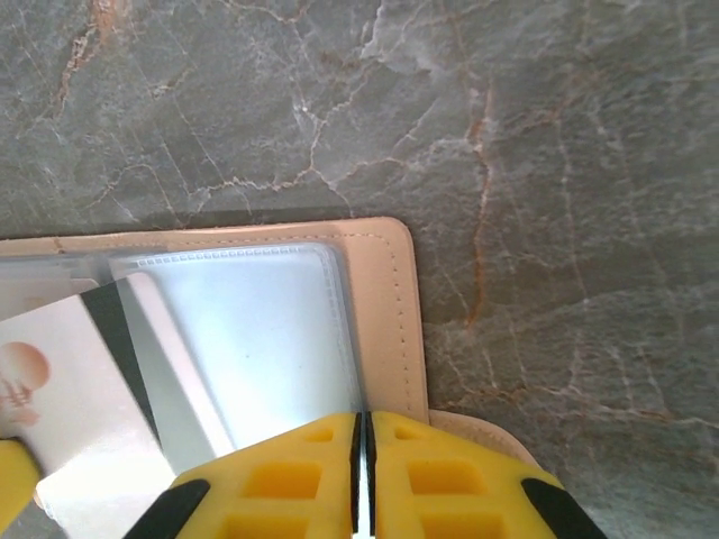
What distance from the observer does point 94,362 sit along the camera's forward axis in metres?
0.104

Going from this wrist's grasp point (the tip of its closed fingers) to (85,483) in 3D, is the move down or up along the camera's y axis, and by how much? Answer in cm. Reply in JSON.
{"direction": "down", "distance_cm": 2.3}

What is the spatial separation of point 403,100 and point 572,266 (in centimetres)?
4.0

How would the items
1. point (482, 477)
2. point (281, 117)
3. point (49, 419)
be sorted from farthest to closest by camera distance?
point (49, 419) → point (281, 117) → point (482, 477)

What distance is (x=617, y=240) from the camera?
6.9 cm

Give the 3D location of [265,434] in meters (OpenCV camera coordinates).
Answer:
(-0.023, 0.040, 0.103)

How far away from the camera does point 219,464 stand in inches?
2.64

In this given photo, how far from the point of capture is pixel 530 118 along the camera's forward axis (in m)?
0.069

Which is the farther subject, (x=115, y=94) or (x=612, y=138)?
(x=115, y=94)

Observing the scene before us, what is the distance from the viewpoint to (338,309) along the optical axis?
0.089 meters

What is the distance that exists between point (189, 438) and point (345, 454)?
0.057 m

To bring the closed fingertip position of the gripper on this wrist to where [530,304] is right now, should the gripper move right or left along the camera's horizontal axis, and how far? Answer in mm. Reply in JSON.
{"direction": "right", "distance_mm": 29}

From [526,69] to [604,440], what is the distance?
6.6 cm

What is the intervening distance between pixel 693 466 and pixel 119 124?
137 millimetres

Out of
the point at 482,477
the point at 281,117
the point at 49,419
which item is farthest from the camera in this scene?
the point at 49,419

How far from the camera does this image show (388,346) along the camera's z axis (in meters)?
0.088

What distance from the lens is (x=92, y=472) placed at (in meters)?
0.114

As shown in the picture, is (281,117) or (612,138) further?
(281,117)

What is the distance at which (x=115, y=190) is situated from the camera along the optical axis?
111mm

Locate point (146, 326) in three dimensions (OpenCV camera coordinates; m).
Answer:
(-0.052, 0.014, 0.104)

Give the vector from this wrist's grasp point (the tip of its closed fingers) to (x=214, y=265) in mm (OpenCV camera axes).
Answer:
(-33, -35, 3)

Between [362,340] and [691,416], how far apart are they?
0.191ft

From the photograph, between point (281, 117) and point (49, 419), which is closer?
point (281, 117)

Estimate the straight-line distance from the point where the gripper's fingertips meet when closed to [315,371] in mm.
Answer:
17

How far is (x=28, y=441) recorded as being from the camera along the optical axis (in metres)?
0.111

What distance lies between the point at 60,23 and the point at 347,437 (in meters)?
0.113

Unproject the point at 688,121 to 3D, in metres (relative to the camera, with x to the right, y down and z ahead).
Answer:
(0.046, -0.020, 0.062)
